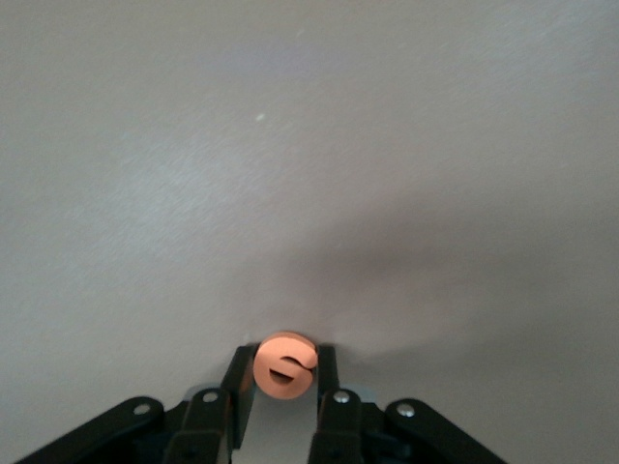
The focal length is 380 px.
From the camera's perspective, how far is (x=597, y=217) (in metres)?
0.15

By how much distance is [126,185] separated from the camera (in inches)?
6.51

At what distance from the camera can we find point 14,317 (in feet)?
0.56

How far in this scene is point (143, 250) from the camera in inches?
6.52

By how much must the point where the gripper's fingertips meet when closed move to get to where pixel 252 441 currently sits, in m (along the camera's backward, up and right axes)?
(-0.001, -0.033, -0.015)

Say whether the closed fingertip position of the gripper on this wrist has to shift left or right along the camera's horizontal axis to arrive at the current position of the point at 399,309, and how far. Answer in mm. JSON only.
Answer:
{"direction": "right", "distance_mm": 48}

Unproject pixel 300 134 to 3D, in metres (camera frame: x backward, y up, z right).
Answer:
(-0.160, 0.042, -0.005)

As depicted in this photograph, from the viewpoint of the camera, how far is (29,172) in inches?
6.62

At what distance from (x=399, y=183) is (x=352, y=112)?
3.6cm

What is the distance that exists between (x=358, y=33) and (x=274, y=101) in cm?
4.5

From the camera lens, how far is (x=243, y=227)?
16.2 cm

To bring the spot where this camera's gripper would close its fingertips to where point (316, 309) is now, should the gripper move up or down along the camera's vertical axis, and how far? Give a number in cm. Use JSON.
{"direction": "up", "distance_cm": 2.7}

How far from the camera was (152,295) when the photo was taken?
0.17 m

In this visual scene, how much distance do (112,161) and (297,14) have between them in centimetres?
10.3

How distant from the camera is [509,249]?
0.510 feet

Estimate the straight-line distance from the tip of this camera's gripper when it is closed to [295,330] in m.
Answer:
0.02

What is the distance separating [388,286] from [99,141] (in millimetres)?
142

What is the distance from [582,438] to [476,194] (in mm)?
112

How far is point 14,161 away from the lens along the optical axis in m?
0.17

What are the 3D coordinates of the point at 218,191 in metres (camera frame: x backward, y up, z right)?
(-0.163, 0.018, -0.041)

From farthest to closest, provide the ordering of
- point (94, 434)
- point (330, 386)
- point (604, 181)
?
point (604, 181) → point (330, 386) → point (94, 434)

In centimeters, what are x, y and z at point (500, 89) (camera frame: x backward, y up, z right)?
(-15.4, 6.0, 7.8)

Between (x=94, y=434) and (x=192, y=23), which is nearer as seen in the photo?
(x=94, y=434)

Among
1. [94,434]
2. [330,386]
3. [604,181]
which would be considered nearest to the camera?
[94,434]

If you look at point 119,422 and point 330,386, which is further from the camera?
point 330,386

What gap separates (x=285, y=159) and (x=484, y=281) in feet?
0.32
